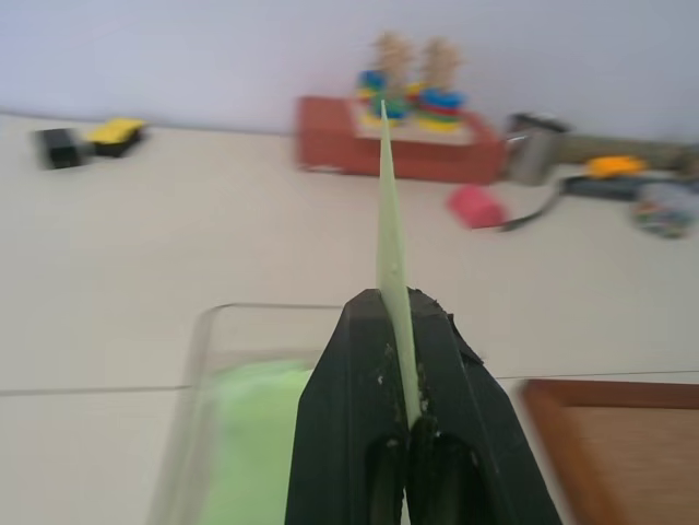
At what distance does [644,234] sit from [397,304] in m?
0.531

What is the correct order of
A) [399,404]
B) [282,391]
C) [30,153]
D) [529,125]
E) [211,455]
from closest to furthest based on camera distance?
1. [399,404]
2. [211,455]
3. [282,391]
4. [30,153]
5. [529,125]

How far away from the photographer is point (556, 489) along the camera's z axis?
0.223 meters

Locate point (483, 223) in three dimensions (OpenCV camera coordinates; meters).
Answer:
(0.139, -0.046, 0.449)

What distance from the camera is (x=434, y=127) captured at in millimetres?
482

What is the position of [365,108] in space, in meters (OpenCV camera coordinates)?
(0.016, -0.176, 0.477)

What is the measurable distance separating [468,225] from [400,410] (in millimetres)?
410

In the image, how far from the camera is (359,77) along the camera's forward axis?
1.826ft

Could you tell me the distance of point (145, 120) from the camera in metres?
0.554

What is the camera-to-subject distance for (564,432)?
24.6 cm

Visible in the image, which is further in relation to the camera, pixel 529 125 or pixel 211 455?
pixel 529 125

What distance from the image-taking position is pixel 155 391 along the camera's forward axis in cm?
24.1

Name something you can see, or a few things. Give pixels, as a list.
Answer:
- note (389, 235)

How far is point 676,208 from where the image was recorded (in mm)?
472

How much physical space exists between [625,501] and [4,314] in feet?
1.269

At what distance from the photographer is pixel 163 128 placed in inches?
21.98

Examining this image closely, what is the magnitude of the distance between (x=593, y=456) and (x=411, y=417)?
23.3cm

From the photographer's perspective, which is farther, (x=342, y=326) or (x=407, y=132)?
(x=407, y=132)
